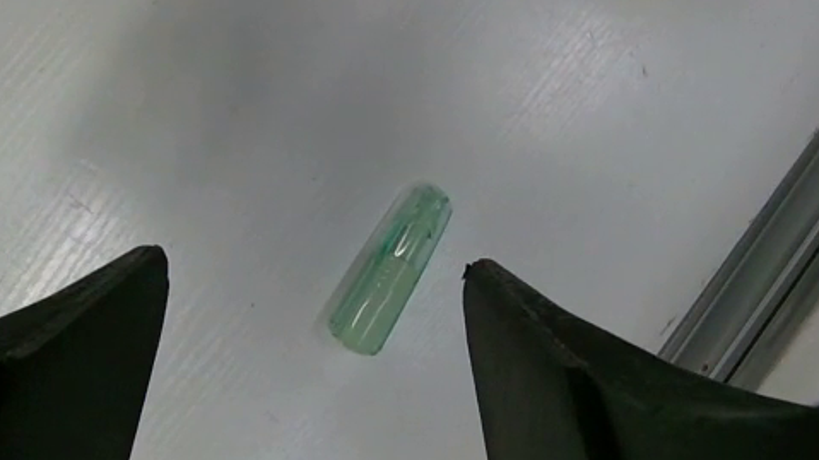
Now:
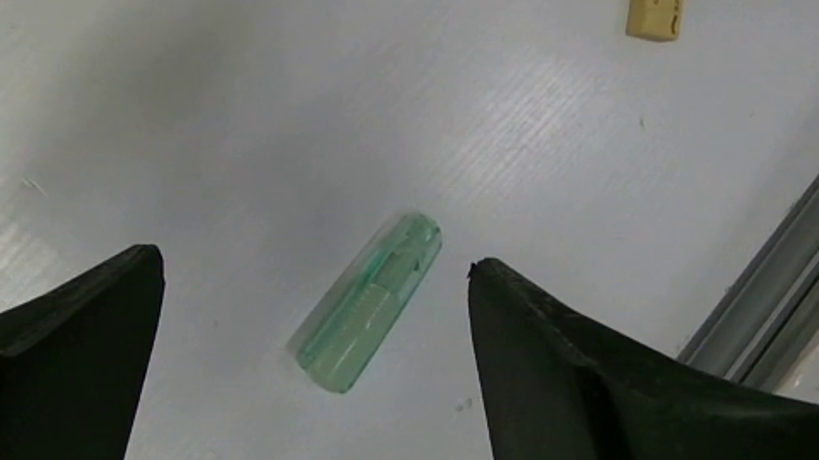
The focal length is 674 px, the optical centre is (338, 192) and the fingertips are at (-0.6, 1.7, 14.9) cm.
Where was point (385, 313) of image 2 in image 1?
[404, 281]
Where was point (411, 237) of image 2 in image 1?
[421, 209]
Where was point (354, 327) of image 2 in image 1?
[377, 297]
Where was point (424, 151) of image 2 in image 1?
[427, 126]
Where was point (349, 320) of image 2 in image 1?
[371, 291]
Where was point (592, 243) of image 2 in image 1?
[601, 196]
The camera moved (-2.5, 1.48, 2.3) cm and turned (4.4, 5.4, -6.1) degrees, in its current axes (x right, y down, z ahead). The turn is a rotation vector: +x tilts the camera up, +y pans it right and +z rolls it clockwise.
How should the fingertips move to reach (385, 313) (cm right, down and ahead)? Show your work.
In image 1: (404, 281)
Lens distortion: small
With the camera's turn undone = (404, 281) rotated by (-4.4, -5.4, 6.1) degrees = (328, 337)
Shift in x = 328 - 385 = -57 px
Pixels from centre = 328 - 338 = -10 px
Depth = (focal length * move right - pixels from centre * move ahead) / shift = (674 * (-2.5) - (-10) * 2.3) / (-57) = (-1685 - (-23)) / (-57) = -1662 / (-57) = 29.2 cm
Right of the camera = (x - centre x) * depth / focal length = (385 - 338) * 29.2 / 674 = 2.0 cm
Down from the camera = (y - centre y) * depth / focal length = (313 - 192) * 29.2 / 674 = 5.2 cm
From the fingertips = (right, down, depth) - fingertips = (2.0, 5.2, 29.2) - (-0.6, 1.7, 14.9) = (2.6, 3.5, 14.3) cm
If I closed now, would that point be between the fingertips? no
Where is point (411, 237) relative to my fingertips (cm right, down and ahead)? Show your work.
In image 1: (421, 209)
Lens distortion: small
With the camera's turn undone = (421, 209) rotated by (-4.4, -5.4, 6.1) degrees = (352, 266)
Shift in x = 352 - 411 = -59 px
Pixels from centre = 352 - 338 = 14 px
Depth = (focal length * move right - pixels from centre * move ahead) / shift = (674 * (-2.5) - 14 * 2.3) / (-59) = (-1685 - 32.2) / (-59) = -1717.2 / (-59) = 29.1 cm
Right of the camera = (x - centre x) * depth / focal length = (411 - 338) * 29.1 / 674 = 3.2 cm
Down from the camera = (y - centre y) * depth / focal length = (237 - 192) * 29.1 / 674 = 1.9 cm
From the fingertips = (right, down, depth) - fingertips = (3.2, 1.9, 29.1) - (-0.6, 1.7, 14.9) = (3.8, 0.2, 14.2) cm
If I closed now, would that point be between the fingertips? no
